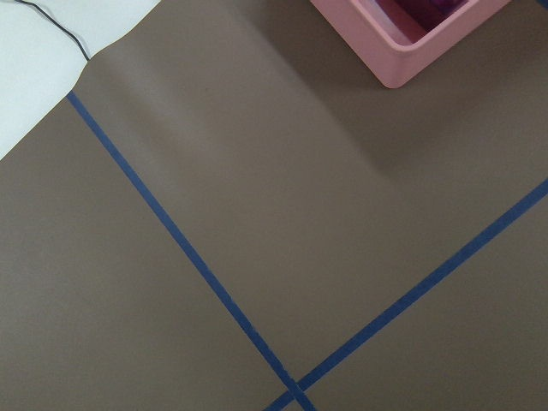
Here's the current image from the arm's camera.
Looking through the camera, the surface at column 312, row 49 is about 395 millimetres away.
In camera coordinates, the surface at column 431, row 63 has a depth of 371 millimetres.
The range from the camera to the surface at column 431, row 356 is 347 millimetres.
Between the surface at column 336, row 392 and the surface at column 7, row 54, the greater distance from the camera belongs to the surface at column 7, row 54.
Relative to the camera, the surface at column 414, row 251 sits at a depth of 358 millimetres.
